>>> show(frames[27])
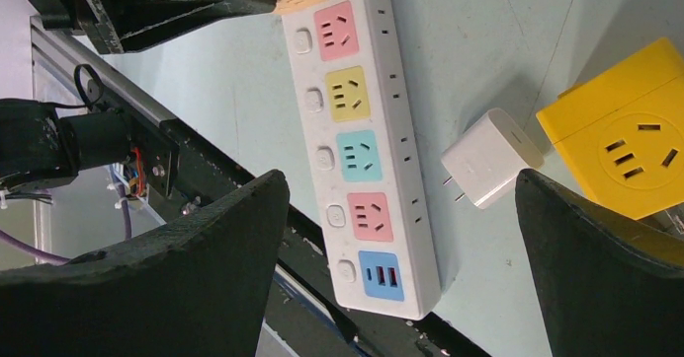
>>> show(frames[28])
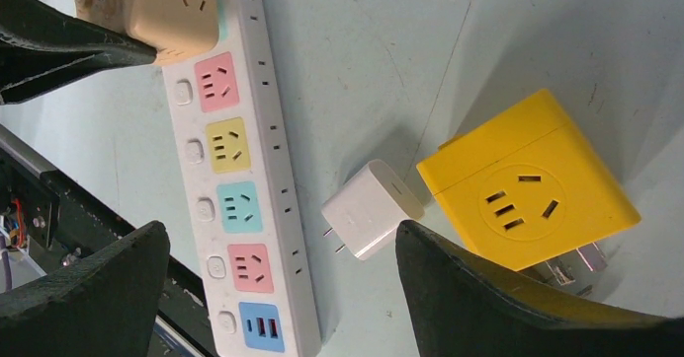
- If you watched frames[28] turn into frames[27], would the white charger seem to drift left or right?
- Right
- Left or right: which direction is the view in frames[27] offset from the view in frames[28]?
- Left
